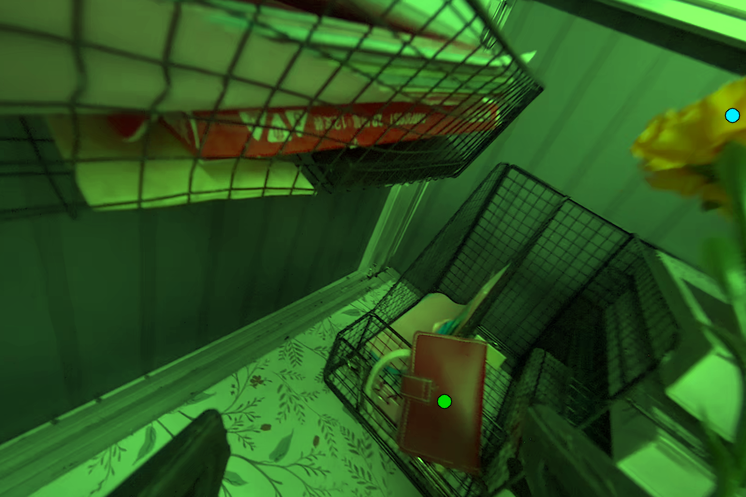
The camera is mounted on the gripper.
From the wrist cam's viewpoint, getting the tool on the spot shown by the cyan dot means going up.
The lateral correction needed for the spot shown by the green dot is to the right.
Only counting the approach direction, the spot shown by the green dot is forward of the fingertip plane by 5.2 inches.
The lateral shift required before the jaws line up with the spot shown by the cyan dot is 5.9 inches to the right.
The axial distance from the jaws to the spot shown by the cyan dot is 3.0 inches.
